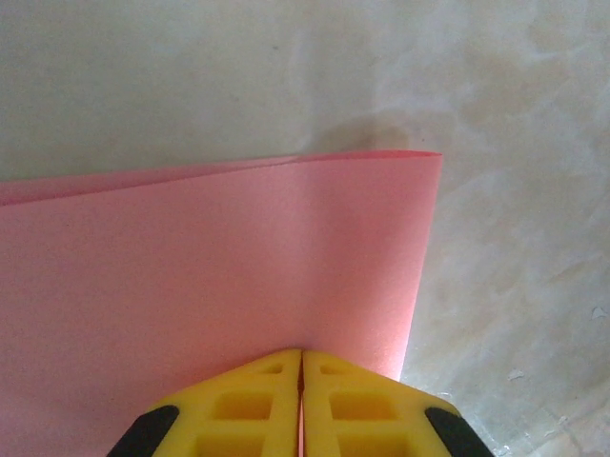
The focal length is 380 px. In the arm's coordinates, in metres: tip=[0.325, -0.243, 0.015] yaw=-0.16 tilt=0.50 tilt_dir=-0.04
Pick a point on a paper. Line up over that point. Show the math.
Paper: pixel (149, 281)
Spot straight below the gripper: (300, 366)
Offset right in the picture: about -0.032 m
Offset up in the picture: about 0.033 m
Picture right, in the arm's axes = (cos(yaw), sin(yaw)) = (cos(-0.16), sin(-0.16)) = (0.987, -0.159)
Picture up, in the arm's axes = (-sin(yaw), cos(yaw)) = (0.159, 0.987)
Move = offset right * picture right + offset up * picture up = -0.032 * (0.987, -0.159) + 0.033 * (0.159, 0.987) = (-0.026, 0.038) m
Goal = tip + move = (0.325, -0.243) + (-0.026, 0.038) = (0.299, -0.205) m
Length of the move = sqrt((-0.026)^2 + 0.038^2) = 0.046 m
Already lined up (within 0.02 m)? 0.046 >= 0.02, so no
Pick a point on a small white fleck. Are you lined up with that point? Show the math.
Small white fleck: pixel (516, 373)
Spot straight below the gripper: (300, 366)
Offset right in the picture: about 0.099 m
Offset up in the picture: about -0.045 m
Picture right, in the arm's axes = (cos(yaw), sin(yaw)) = (cos(-0.16), sin(-0.16)) = (0.987, -0.159)
Picture up, in the arm's axes = (-sin(yaw), cos(yaw)) = (0.159, 0.987)
Move = offset right * picture right + offset up * picture up = 0.099 * (0.987, -0.159) + (-0.045) * (0.159, 0.987) = (0.091, -0.060) m
Goal = tip + move = (0.325, -0.243) + (0.091, -0.060) = (0.416, -0.303) m
Length of the move = sqrt(0.091^2 + (-0.060)^2) = 0.109 m
Lined up (within 0.02 m)? 0.109 >= 0.02, so no
